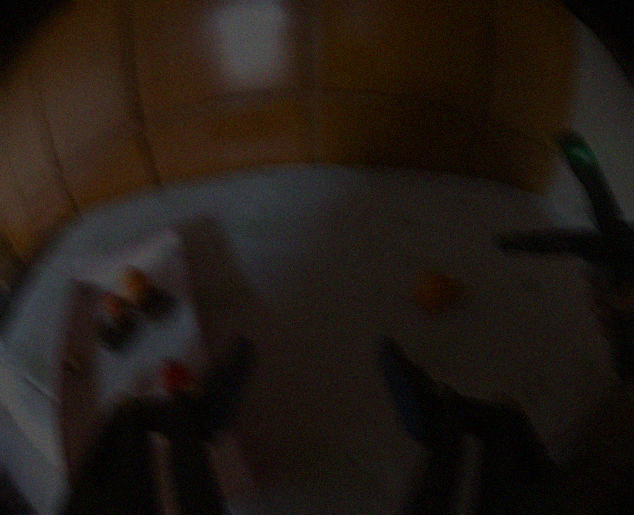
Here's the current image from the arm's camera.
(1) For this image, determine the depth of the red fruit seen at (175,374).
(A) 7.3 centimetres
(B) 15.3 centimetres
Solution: (B)
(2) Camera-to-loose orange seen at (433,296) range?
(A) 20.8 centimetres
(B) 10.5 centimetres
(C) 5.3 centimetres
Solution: (A)
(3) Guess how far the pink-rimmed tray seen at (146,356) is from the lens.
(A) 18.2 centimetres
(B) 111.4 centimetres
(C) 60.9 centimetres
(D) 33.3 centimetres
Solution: (A)
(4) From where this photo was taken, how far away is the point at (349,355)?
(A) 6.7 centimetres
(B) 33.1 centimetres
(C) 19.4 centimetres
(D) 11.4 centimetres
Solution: (C)
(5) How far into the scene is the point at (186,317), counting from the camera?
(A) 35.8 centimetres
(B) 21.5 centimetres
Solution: (B)
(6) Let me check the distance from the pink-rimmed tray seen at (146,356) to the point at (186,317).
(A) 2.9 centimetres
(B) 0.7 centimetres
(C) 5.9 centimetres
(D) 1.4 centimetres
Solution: (C)
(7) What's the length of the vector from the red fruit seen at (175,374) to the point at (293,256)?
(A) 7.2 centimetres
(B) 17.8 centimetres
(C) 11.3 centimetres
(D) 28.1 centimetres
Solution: (B)
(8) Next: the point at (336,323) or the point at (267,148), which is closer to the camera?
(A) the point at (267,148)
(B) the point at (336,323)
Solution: (B)
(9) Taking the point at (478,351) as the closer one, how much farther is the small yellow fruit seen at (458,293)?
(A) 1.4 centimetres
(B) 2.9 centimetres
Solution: (B)
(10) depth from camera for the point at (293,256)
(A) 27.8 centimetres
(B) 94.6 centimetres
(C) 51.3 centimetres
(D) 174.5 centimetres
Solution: (A)
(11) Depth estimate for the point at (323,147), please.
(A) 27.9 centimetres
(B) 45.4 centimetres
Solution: (B)
